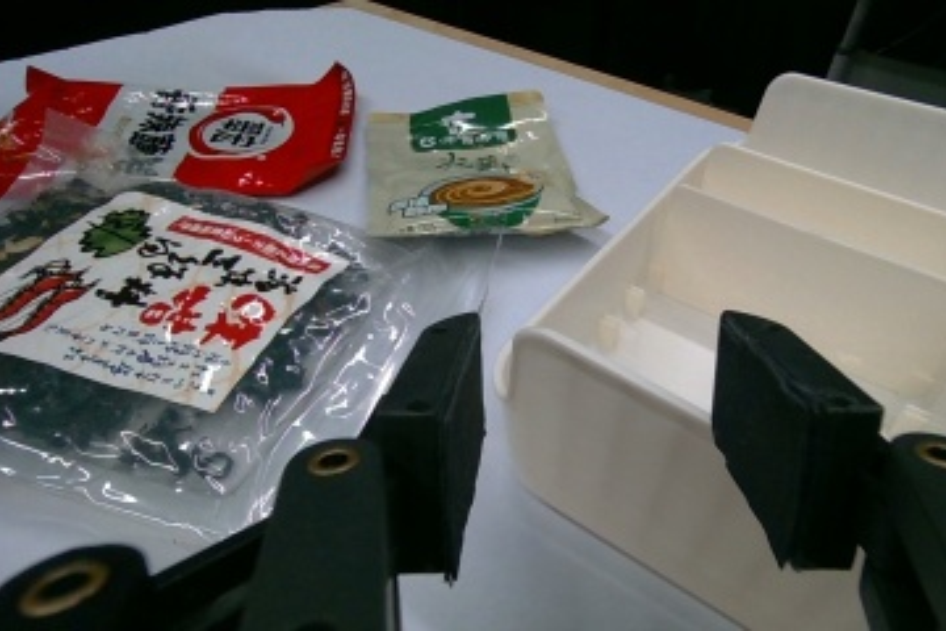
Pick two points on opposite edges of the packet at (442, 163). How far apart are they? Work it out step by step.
Real span ≈ 13.1 cm
Opposite edges: (369, 166), (566, 160)
Span in pixels = √((566 - 369)² + (166 - 160)²) = 197 px
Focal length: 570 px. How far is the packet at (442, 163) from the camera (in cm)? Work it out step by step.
Distance = focal length · real span / span in pixels = 570 · 13.1 / 197 = 37.9 cm
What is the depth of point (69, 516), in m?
0.190
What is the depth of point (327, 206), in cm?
33.6
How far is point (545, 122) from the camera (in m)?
0.422
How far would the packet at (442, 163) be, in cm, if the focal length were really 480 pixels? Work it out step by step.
Distance = focal length · real span / span in pixels = 480 · 13.1 / 197 = 31.9 cm
